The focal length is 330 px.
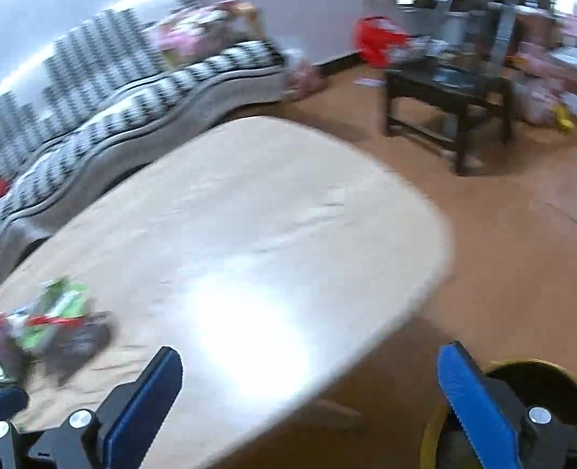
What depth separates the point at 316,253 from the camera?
29.8 cm

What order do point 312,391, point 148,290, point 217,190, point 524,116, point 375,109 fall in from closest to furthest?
point 312,391, point 148,290, point 217,190, point 524,116, point 375,109

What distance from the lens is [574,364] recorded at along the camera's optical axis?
45.7 centimetres

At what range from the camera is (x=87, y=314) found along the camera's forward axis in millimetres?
334

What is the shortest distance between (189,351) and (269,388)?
84 mm

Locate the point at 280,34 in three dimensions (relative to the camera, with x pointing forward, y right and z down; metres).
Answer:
(1.676, -0.066, -1.176)

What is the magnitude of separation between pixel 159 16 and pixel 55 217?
1.008m

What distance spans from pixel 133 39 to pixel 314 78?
1.031 meters

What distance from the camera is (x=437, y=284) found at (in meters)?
0.243

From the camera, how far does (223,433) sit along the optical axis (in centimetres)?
20.0

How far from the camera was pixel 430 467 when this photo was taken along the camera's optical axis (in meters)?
0.269

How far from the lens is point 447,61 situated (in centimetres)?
106.7

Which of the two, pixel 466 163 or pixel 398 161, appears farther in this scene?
pixel 398 161

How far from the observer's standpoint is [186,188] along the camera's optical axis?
46.3cm

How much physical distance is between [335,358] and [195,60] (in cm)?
118.3

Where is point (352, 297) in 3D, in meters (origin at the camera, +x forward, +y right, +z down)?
(0.252, 0.050, 0.049)

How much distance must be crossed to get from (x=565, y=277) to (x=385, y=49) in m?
1.793

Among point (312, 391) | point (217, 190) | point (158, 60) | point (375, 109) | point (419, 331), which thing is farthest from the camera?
point (375, 109)

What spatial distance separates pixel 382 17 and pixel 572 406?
235.9cm

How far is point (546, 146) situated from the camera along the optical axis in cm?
96.0

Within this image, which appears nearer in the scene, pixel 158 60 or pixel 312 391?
pixel 312 391

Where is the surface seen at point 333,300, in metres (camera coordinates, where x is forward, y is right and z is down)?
(0.256, 0.036, 0.052)

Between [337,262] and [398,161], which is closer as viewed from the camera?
[337,262]
